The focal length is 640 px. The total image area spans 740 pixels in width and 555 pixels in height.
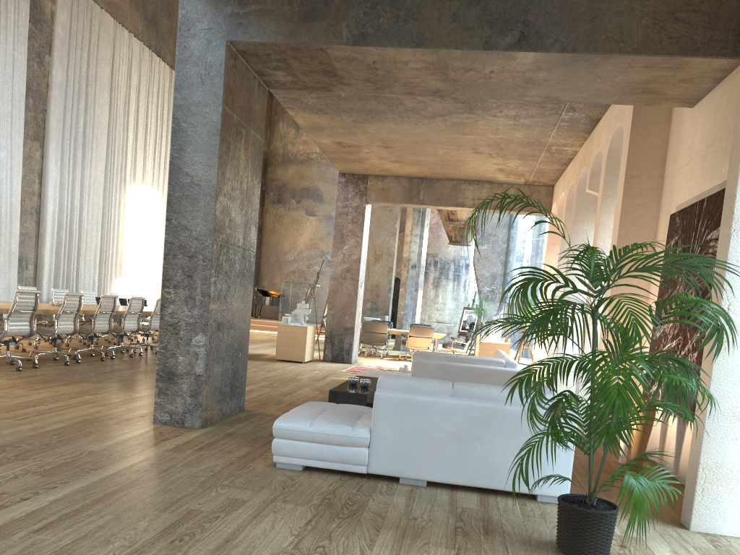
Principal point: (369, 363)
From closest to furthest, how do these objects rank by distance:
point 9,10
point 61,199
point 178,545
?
point 178,545, point 9,10, point 61,199

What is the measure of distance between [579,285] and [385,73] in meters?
5.22

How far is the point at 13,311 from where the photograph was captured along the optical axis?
7.83 meters

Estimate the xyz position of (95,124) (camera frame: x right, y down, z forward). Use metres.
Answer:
(-7.61, -6.61, 17.58)

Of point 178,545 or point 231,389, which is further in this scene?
point 231,389

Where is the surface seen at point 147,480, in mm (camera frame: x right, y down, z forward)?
(-1364, 721, 3897)

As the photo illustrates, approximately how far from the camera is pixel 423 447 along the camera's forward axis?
4295 mm

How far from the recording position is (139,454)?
177 inches

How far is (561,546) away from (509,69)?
3.96 metres

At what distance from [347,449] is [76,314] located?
21.2 ft

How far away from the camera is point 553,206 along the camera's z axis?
1216 cm

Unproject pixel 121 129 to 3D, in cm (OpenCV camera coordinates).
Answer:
(-739, -695, 1890)

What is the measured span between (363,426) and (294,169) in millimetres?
24047

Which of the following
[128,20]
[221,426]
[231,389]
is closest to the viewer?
[221,426]

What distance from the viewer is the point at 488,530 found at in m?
3.56

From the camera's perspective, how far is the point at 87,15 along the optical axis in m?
16.8

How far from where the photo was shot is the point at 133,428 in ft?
17.4

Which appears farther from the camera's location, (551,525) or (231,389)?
(231,389)

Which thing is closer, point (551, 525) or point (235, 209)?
point (551, 525)

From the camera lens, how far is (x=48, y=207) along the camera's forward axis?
52.5 ft

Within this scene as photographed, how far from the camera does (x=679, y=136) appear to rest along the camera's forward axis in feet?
20.0

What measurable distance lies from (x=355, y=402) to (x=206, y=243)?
197cm

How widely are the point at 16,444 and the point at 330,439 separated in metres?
2.23
